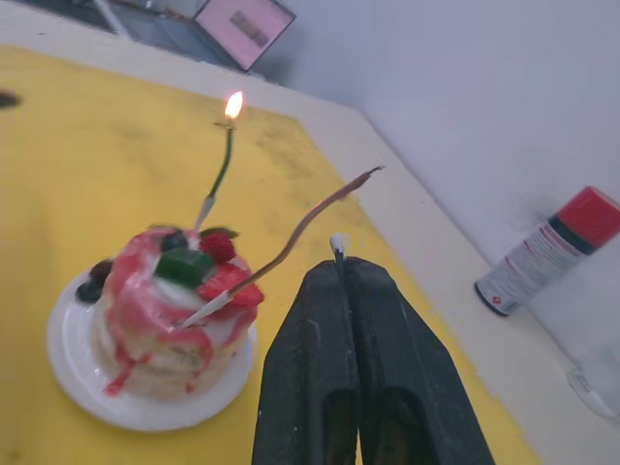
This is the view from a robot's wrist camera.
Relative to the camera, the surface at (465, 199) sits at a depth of 27 inches.
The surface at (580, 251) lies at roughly 18 inches from the camera.
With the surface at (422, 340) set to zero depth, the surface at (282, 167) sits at 16 inches.
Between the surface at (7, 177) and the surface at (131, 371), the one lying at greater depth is the surface at (7, 177).
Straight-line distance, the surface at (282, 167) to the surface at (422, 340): 17 inches.
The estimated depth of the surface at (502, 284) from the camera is 20 inches.
